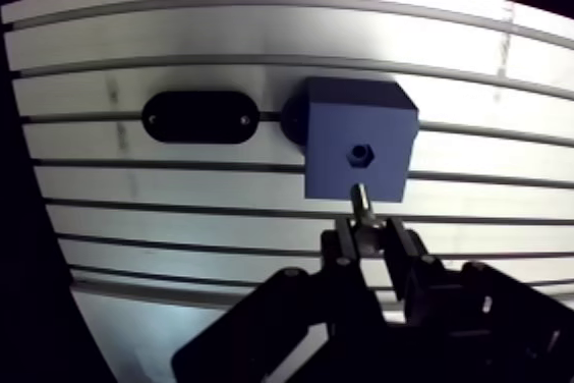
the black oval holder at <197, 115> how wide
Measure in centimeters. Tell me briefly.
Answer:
4.4 cm wide.
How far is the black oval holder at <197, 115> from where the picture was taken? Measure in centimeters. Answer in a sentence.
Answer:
I'd say 31.7 cm.
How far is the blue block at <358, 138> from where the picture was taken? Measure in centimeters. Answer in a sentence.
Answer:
It's 26.4 cm away.
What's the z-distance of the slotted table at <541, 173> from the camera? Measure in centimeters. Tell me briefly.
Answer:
Depth: 35.0 cm.
